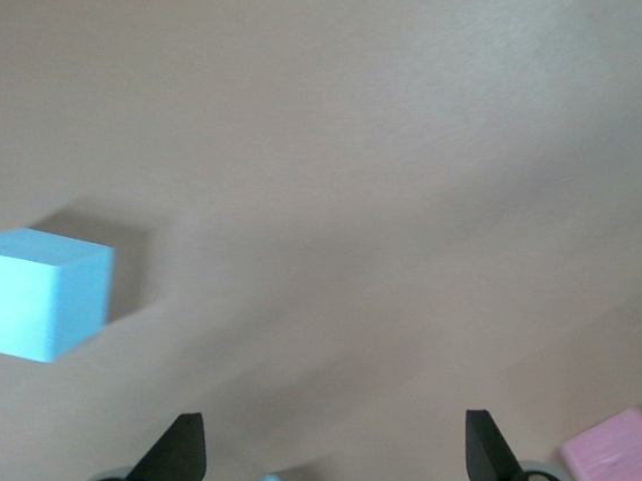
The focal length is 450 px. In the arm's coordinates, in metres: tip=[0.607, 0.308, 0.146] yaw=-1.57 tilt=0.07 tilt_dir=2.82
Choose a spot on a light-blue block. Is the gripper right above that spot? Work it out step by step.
Light-blue block: pixel (53, 278)
Going straight down, the gripper lands at: (352, 304)
Gap right in the picture: about -0.165 m
Gap up in the picture: about 0.033 m
Picture right, in the arm's axes = (cos(yaw), sin(yaw)) = (cos(-1.57), sin(-1.57)) = (0.001, -1.000)
Picture up, in the arm's axes = (-sin(yaw), cos(yaw)) = (1.000, 0.001)
Move = gap right * picture right + gap up * picture up = -0.165 * (0.001, -1.000) + 0.033 * (1.000, 0.001) = (0.033, 0.165) m
Target = tip + move = (0.607, 0.308) + (0.033, 0.165) = (0.640, 0.473) m
Distance to move = sqrt(0.033^2 + 0.165^2) = 0.168 m
Lined up (within 0.02 m)? 0.168 >= 0.02, so no
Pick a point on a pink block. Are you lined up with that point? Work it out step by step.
Pink block: pixel (626, 450)
Going straight down, the gripper lands at: (352, 304)
Gap right in the picture: about 0.187 m
Gap up in the picture: about -0.097 m
Picture right, in the arm's axes = (cos(yaw), sin(yaw)) = (cos(-1.57), sin(-1.57)) = (0.001, -1.000)
Picture up, in the arm's axes = (-sin(yaw), cos(yaw)) = (1.000, 0.001)
Move = gap right * picture right + gap up * picture up = 0.187 * (0.001, -1.000) + (-0.097) * (1.000, 0.001) = (-0.097, -0.187) m
Target = tip + move = (0.607, 0.308) + (-0.097, -0.187) = (0.510, 0.121) m
Distance to move = sqrt((-0.097)^2 + (-0.187)^2) = 0.211 m
Lined up (within 0.02 m)? 0.211 >= 0.02, so no
